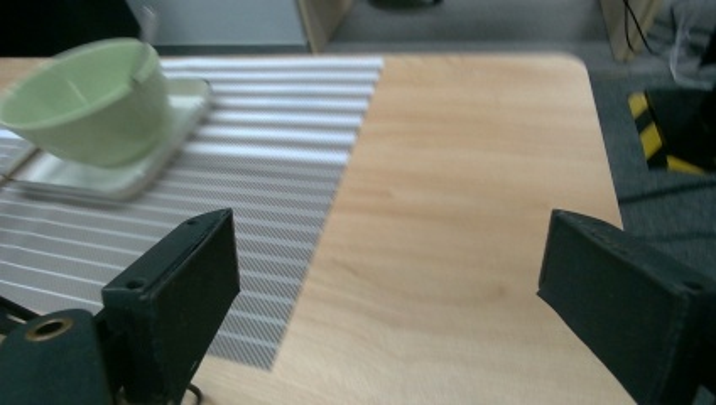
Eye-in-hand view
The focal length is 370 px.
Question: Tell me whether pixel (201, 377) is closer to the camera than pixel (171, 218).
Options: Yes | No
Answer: Yes

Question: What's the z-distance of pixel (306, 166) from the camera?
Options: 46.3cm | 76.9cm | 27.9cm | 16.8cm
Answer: 27.9cm

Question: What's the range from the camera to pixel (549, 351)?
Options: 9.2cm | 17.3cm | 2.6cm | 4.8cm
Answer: 17.3cm

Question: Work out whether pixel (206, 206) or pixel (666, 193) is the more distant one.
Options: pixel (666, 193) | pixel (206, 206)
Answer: pixel (666, 193)

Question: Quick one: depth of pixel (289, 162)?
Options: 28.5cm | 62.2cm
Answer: 28.5cm

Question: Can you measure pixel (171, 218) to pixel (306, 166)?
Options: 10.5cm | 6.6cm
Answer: 10.5cm

